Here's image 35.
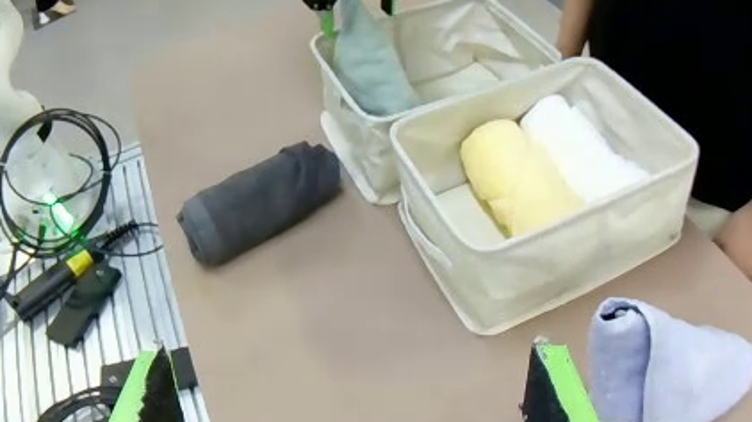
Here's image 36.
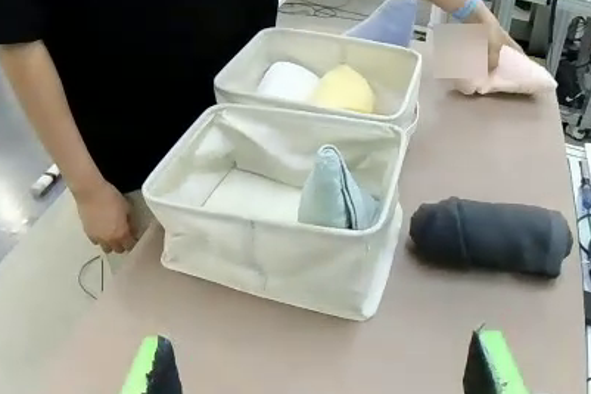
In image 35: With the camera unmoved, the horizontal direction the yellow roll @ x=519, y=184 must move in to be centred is left.
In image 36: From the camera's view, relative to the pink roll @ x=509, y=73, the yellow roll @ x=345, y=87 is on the left.
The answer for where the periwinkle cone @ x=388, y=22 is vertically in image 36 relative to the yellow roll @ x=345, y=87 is up.
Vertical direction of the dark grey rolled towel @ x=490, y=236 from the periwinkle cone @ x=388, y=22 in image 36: down
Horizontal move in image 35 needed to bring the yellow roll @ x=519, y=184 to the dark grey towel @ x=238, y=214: left.
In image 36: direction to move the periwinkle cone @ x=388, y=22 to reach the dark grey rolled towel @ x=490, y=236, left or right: right
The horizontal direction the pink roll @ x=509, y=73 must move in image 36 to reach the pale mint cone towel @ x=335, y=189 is left.
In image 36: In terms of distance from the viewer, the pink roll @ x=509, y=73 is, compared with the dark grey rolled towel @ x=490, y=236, farther.
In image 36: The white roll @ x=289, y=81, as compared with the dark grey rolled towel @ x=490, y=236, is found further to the left in the image.
